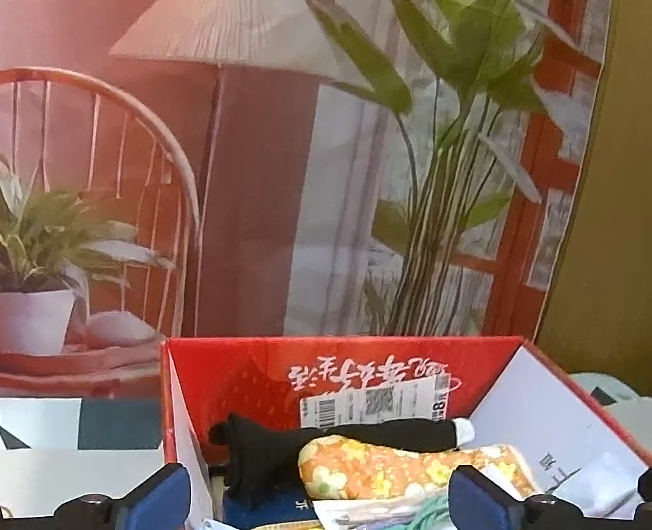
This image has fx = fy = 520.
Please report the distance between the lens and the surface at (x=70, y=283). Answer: 55.6 cm.
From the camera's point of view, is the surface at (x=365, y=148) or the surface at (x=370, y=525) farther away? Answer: The surface at (x=365, y=148).
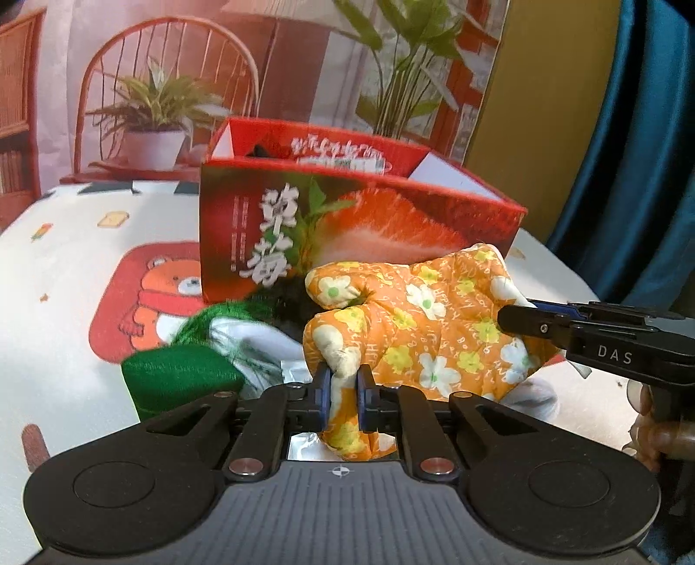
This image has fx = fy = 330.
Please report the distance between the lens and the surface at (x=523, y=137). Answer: 67.1 cm.
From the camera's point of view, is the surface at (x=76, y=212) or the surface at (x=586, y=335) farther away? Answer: The surface at (x=76, y=212).
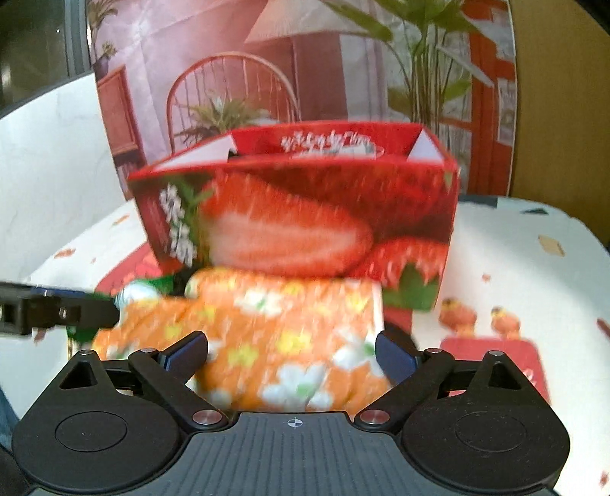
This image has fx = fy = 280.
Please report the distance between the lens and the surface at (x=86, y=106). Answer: 86.5 cm.
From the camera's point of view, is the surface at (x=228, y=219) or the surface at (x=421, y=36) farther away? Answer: The surface at (x=421, y=36).
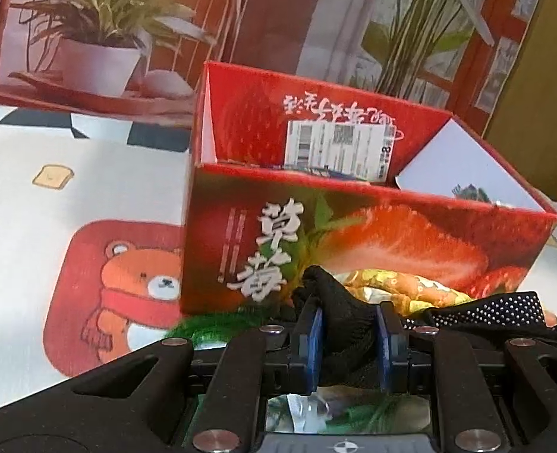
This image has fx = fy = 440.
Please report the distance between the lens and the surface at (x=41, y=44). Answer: 61.7 cm.
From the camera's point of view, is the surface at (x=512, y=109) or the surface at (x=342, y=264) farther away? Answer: The surface at (x=512, y=109).
